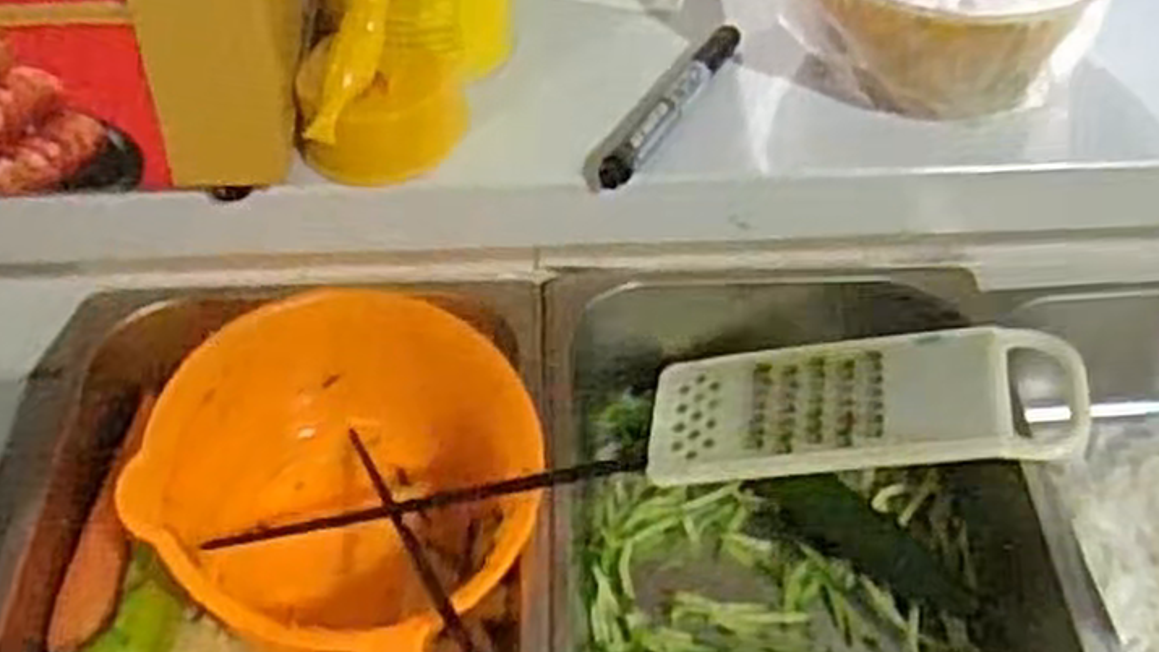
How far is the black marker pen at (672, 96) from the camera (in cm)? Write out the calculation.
Edge pixels: (736, 27), (594, 186)
True size across the line of sight ≈ 10.9 cm
Size in pixels = √((736 - 594)² + (186 - 27)²) = 213 px
Focal length ≈ 1280 px
Depth = focal length · true size / size in pixels = 1280 · 10.9 / 213 = 65.5 cm
